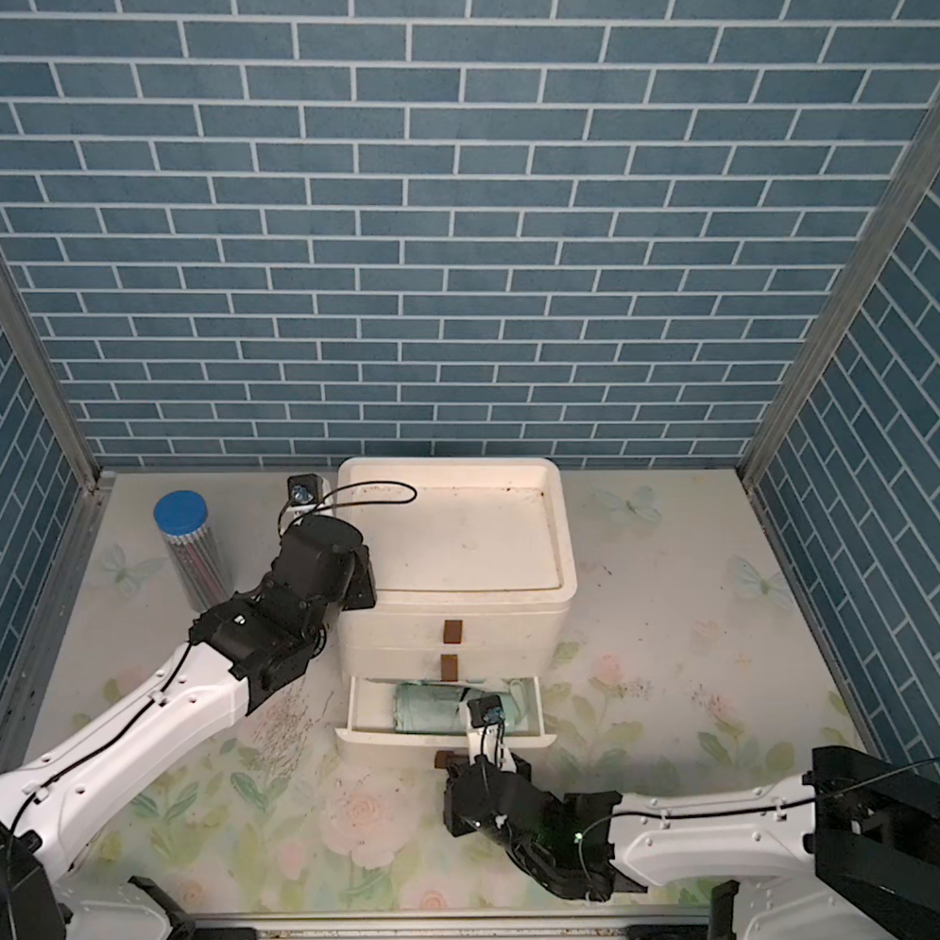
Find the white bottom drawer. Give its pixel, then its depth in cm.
(373, 709), 94.2 cm
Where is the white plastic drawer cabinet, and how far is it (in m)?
(472, 556), 0.814 m
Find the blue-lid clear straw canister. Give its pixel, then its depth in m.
(182, 514), 0.903 m
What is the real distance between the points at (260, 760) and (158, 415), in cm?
61.3
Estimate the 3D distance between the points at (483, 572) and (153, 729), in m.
0.424
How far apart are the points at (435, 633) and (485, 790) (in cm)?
21.9
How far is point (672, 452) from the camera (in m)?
1.255
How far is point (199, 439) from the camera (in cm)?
122.8
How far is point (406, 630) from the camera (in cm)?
79.6
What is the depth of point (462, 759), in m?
0.793
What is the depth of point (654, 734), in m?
0.936
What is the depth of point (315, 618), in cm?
61.0
